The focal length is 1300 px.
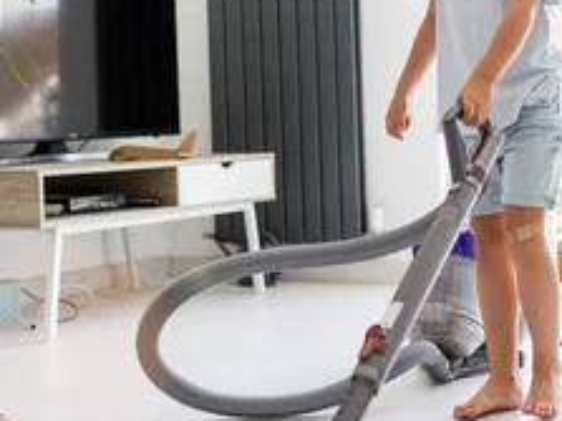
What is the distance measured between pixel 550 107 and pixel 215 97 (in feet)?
7.66

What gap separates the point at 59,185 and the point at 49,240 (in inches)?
12.9

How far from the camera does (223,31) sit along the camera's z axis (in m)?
4.33

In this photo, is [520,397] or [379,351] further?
[520,397]

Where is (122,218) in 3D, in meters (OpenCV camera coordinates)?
(-0.42, 0.02, 3.49)

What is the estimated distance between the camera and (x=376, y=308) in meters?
3.50

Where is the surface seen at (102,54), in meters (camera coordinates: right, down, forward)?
(-0.51, -0.45, 3.80)

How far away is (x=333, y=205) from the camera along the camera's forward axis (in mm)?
4162

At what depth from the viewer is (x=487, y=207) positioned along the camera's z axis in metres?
2.17

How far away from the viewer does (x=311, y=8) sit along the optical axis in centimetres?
416

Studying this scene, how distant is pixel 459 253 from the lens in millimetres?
2681

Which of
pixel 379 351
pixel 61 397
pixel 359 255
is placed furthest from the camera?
pixel 61 397

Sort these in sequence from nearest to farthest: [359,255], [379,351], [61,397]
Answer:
[379,351], [359,255], [61,397]

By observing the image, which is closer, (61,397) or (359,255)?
(359,255)

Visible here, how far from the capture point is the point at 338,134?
414 cm

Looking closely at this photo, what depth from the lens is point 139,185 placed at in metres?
3.68

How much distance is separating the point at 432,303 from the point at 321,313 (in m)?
0.88

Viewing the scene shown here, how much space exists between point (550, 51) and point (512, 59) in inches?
6.9

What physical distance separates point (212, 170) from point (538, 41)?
1753 millimetres

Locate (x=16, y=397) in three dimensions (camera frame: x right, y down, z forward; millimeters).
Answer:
(-489, 346, 2475)

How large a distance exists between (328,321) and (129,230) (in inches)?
43.2

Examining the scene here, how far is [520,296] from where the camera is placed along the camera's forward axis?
7.23 ft
